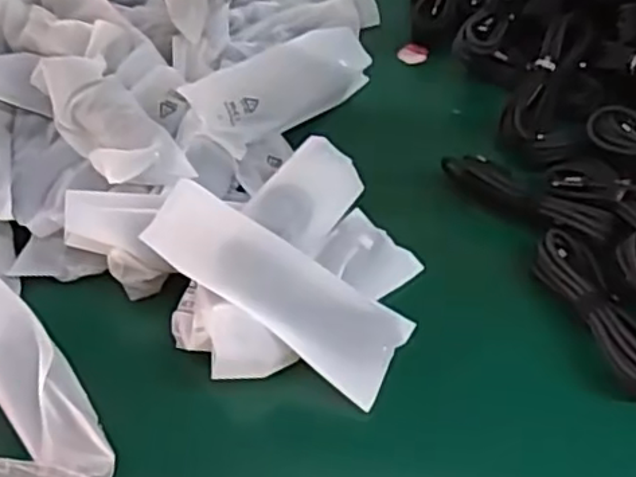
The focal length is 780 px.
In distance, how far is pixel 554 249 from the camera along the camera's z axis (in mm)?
471

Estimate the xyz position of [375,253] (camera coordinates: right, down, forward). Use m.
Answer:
(0.036, 0.009, 0.485)

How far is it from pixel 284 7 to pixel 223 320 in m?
0.31

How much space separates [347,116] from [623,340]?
0.26 meters

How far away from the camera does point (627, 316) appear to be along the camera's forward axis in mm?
439

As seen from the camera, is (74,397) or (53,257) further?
(53,257)

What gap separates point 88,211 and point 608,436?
1.038ft

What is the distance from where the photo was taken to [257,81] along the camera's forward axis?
54.5cm

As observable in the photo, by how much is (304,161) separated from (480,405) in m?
0.18

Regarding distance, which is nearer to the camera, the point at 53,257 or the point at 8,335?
the point at 8,335

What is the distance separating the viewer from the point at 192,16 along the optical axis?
0.55 meters

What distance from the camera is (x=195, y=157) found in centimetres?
50.7

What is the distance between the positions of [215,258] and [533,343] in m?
0.19

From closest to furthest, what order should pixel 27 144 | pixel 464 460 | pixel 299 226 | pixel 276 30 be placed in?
pixel 464 460 < pixel 299 226 < pixel 27 144 < pixel 276 30

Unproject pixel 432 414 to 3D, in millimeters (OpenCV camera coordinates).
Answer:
(64, 98, 433)

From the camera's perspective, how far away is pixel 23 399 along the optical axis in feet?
1.38

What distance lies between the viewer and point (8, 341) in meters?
0.44

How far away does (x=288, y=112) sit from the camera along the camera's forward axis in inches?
22.16

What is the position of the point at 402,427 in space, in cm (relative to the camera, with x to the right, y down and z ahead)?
(4.7, 10.5, 43.2)

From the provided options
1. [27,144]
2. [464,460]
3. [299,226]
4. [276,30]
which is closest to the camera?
[464,460]

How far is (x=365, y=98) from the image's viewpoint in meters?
0.60

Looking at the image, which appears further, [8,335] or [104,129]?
[104,129]
